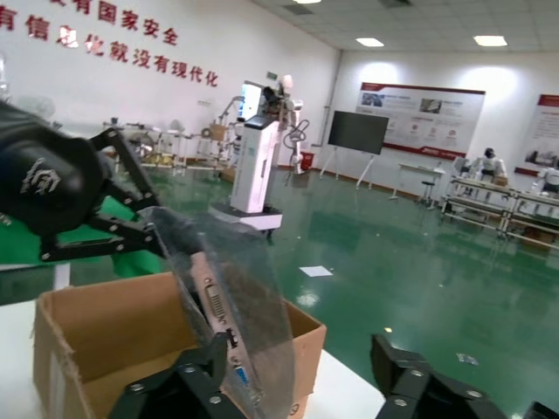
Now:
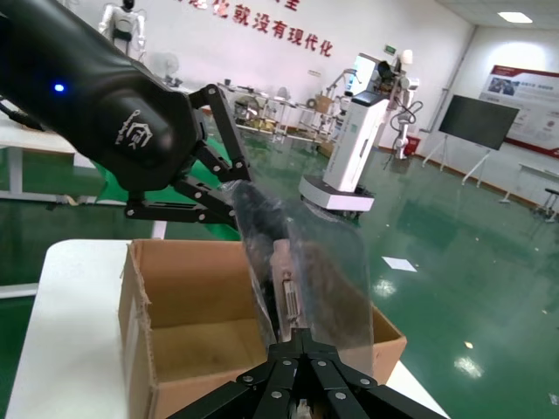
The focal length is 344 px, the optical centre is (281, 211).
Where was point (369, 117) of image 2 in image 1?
[264, 139]
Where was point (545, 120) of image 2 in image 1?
[410, 124]
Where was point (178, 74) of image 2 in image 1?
[56, 117]
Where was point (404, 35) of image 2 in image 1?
[282, 61]
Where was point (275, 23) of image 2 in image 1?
[156, 58]
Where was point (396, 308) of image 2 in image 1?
[322, 313]
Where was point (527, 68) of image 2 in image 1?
[387, 83]
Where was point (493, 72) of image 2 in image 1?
[362, 89]
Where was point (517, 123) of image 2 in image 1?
[389, 129]
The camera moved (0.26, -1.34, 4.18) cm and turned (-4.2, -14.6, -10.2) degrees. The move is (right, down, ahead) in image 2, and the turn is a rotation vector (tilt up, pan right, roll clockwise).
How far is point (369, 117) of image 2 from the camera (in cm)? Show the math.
In image 1: (264, 139)
Lens distortion: small
With the camera's turn undone = (264, 139) rotated by (4.2, 14.6, 10.2) degrees = (369, 116)
Parallax in y = 116 - 117 = -1 px, too small to triangulate
Estimated depth ≈ 304.8 cm
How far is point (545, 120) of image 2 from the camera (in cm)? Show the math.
In image 1: (410, 124)
Lens distortion: small
With the camera's turn undone = (410, 124) rotated by (4.2, 14.6, 10.2) degrees = (547, 118)
Parallax in x = 547 - 545 = 2 px, too small to triangulate
Estimated depth ≈ 616.9 cm
